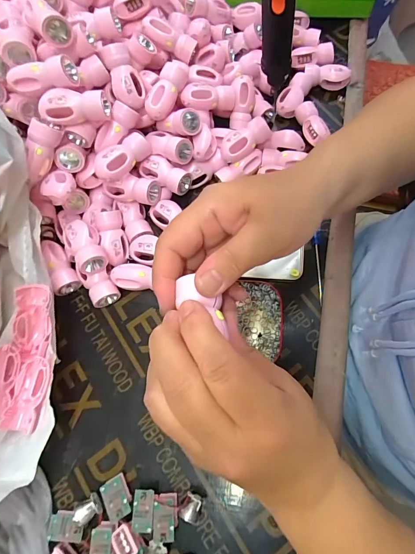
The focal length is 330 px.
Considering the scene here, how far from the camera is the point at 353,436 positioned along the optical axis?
0.387 metres

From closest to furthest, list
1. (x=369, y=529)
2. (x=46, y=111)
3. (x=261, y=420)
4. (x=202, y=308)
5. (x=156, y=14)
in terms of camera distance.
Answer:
(x=261, y=420) → (x=202, y=308) → (x=369, y=529) → (x=46, y=111) → (x=156, y=14)

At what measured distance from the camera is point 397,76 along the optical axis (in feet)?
2.462

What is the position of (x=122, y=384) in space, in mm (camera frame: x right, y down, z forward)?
(-86, 112, 402)

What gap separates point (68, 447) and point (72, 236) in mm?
220

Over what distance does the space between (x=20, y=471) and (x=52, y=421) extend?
0.140 feet

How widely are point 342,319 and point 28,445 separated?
0.332 meters

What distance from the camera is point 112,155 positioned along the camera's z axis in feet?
1.239

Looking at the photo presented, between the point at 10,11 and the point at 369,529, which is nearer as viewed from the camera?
the point at 369,529

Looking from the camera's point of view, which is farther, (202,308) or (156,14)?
(156,14)

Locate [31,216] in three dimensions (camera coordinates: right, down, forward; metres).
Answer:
(-0.187, -0.072, 0.399)

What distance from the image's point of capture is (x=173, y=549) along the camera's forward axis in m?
0.356

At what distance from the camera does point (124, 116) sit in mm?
383

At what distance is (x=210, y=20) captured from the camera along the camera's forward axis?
1.454ft

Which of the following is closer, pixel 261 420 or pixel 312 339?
pixel 261 420

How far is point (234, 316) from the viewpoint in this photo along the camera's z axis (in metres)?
0.228

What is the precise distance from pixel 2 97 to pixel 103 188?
0.458ft

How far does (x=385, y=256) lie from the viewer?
0.354 m

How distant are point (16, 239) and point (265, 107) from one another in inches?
13.33

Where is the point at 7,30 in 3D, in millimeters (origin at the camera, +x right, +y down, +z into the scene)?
(-201, -259, 357)

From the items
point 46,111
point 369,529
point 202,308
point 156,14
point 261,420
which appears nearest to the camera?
point 261,420

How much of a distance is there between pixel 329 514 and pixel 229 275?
16.5 centimetres

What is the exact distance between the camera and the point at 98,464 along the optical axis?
38.7 centimetres
